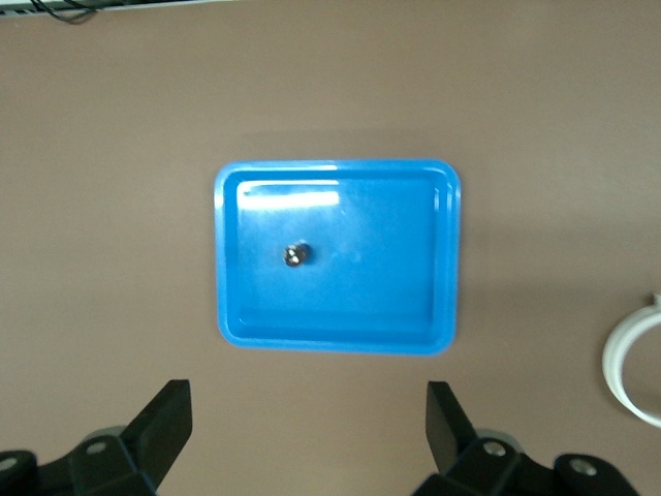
**Taking depth into account, what's the distance between the surface at x=294, y=130 and the blue tray at x=336, y=337, in metres? Roughly is fine. Write "can't see it" for anything that's not in the picture.**
Around 0.30 m

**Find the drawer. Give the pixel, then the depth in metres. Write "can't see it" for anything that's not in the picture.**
can't see it

**Let me know the depth of the surface at x=278, y=344. Give it in metres. Roughly is fine.**
Around 0.57 m

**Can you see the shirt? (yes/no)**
No

